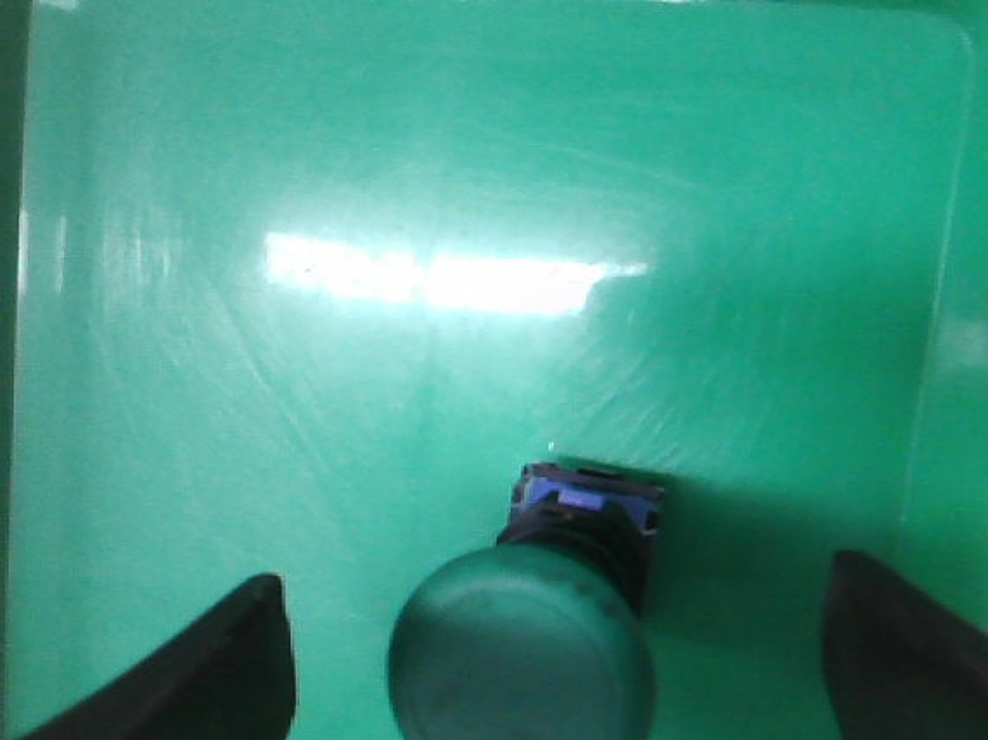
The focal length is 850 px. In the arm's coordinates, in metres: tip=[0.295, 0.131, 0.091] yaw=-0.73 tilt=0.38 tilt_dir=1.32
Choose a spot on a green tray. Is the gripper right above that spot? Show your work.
Green tray: pixel (355, 260)
Where the gripper would land: (573, 622)
Error right in the picture: about -0.064 m
Error up in the picture: about 0.064 m
Picture right, in the arm's axes = (cos(yaw), sin(yaw)) = (cos(-0.73), sin(-0.73)) = (0.745, -0.667)
Picture up, in the arm's axes = (-sin(yaw), cos(yaw)) = (0.667, 0.745)
Move = error right * picture right + error up * picture up = -0.064 * (0.745, -0.667) + 0.064 * (0.667, 0.745) = (-0.005, 0.090) m
New position = tip + move = (0.295, 0.131) + (-0.005, 0.090) = (0.290, 0.221) m
Length of the move = sqrt((-0.005)^2 + 0.090^2) = 0.090 m
Lined up (within 0.02 m)? 0.090 >= 0.02, so no
